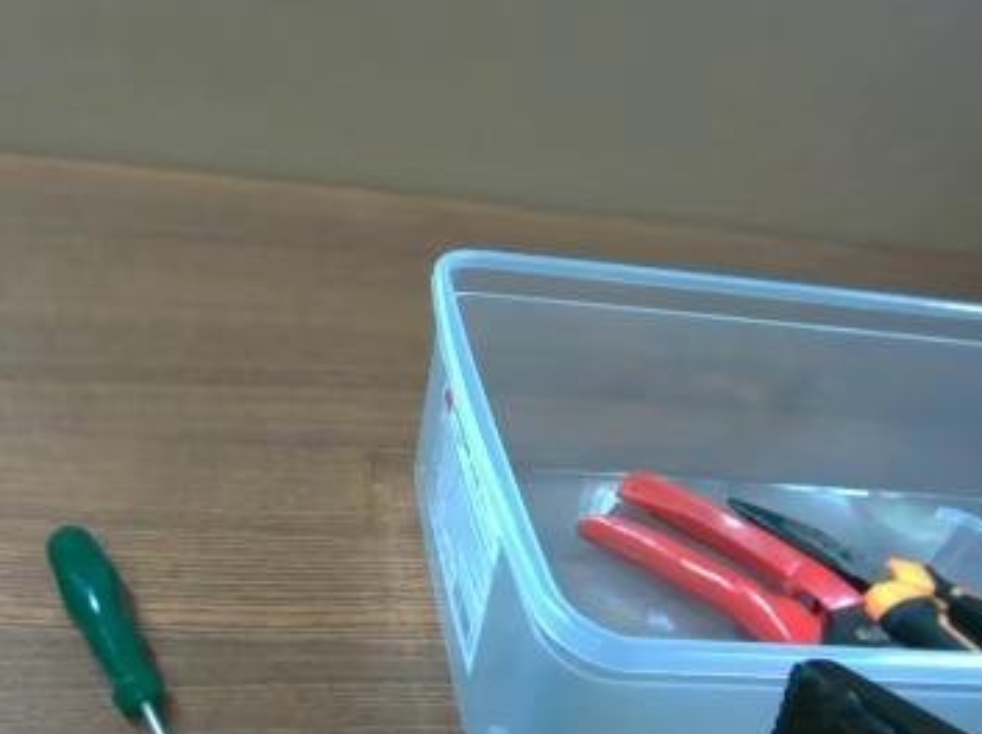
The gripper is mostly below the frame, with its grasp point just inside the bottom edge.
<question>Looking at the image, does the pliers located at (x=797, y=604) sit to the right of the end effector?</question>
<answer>Yes</answer>
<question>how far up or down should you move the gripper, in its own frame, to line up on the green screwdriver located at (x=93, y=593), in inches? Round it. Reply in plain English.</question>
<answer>The TCP, moving up or down in the gripper frame to center on the green screwdriver located at (x=93, y=593), needs to go 4in down.</answer>
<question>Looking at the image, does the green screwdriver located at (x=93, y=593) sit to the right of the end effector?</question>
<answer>No</answer>
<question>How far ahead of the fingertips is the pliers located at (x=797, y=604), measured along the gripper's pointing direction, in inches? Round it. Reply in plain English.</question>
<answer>Looking down the gripper's axis, the fingertips are behind the pliers located at (x=797, y=604) by 7in.</answer>
